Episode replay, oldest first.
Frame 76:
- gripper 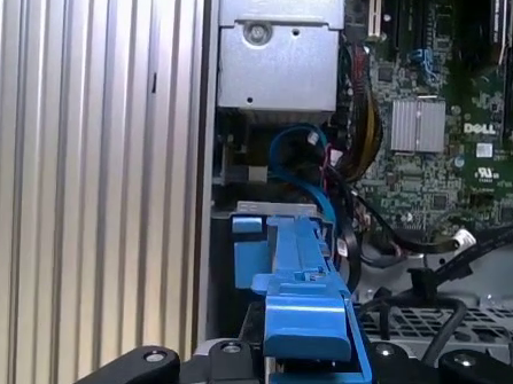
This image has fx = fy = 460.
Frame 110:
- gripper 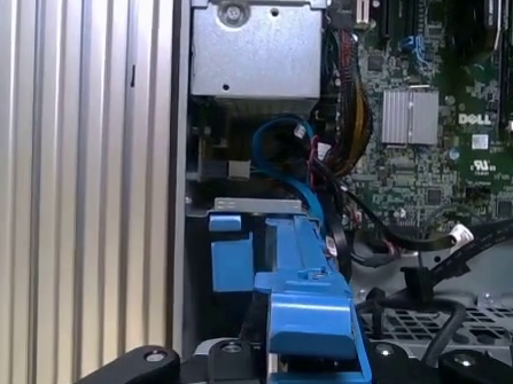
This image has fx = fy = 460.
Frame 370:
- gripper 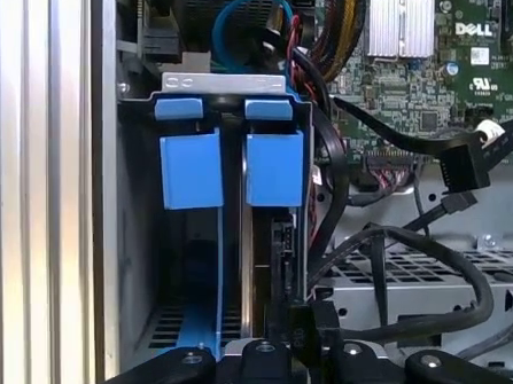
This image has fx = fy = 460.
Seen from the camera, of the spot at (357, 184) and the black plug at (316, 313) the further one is the spot at (357, 184).
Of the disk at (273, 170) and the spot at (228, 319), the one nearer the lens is the disk at (273, 170).
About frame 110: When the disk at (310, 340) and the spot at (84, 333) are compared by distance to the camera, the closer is the disk at (310, 340).
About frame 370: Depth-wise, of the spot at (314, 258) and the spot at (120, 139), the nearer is the spot at (120, 139).
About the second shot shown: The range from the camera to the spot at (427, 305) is twenty centimetres.
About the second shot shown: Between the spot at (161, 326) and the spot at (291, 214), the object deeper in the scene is the spot at (161, 326).
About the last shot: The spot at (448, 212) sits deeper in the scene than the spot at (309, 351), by fourteen centimetres.
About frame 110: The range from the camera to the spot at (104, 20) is thirty-eight centimetres.
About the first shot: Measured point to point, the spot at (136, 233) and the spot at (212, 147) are twenty centimetres apart.
